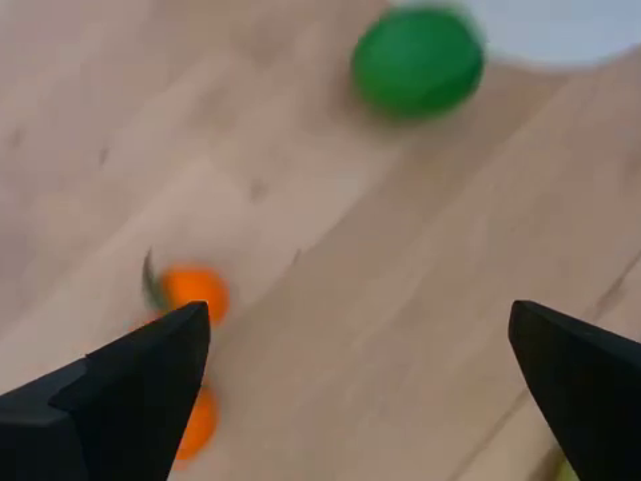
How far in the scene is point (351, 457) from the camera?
0.291 meters

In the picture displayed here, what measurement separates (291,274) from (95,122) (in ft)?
0.516

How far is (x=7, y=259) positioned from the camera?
0.847 ft

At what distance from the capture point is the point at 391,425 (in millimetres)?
297

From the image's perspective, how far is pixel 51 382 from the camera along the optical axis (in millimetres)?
64

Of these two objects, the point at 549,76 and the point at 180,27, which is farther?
the point at 549,76

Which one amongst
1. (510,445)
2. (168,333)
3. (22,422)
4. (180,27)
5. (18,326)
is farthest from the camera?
(510,445)

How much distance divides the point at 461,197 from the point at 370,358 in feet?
0.434

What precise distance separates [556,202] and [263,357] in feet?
0.803

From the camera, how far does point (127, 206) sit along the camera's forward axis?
272 millimetres

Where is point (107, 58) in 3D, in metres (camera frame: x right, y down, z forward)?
(-0.135, -0.116, 0.273)

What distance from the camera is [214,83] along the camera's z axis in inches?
11.22

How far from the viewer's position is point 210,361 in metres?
0.277

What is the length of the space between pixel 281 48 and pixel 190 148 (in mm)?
92

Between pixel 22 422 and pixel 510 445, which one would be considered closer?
pixel 22 422

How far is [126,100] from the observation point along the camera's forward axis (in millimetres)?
275

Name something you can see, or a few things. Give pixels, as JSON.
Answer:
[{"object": "oranges", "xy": [192, 291]}]

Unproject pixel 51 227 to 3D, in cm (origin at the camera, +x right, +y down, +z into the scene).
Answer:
(-16.5, -0.8, 26.3)
